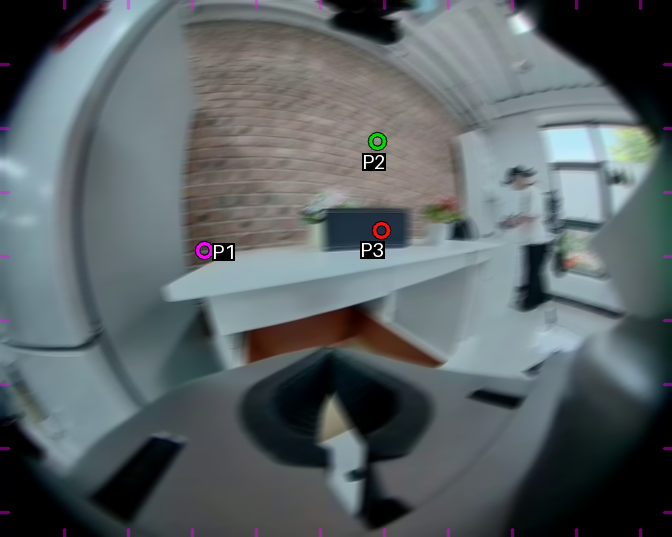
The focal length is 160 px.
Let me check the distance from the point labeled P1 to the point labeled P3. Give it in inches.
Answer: About 30.4 inches.
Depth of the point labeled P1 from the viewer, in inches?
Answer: About 24.3 inches.
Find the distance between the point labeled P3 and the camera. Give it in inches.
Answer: About 15.1 inches.
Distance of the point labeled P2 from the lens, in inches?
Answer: About 37.1 inches.
